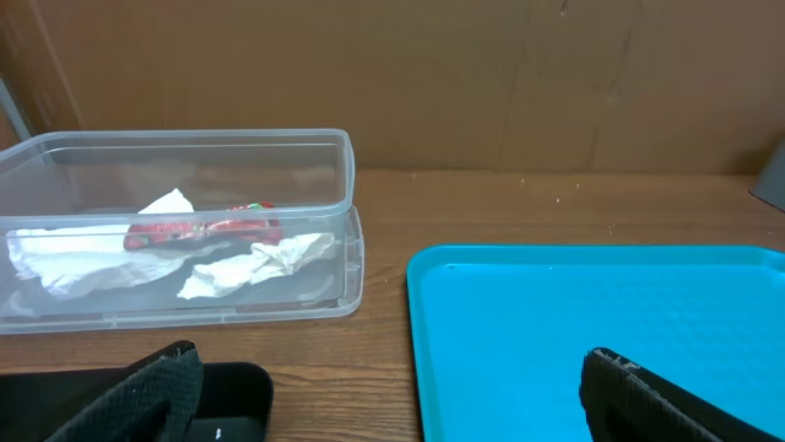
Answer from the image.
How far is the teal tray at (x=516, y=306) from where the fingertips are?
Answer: 28.2 centimetres
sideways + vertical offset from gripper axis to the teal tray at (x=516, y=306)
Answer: right 10.8 centimetres, down 15.0 centimetres
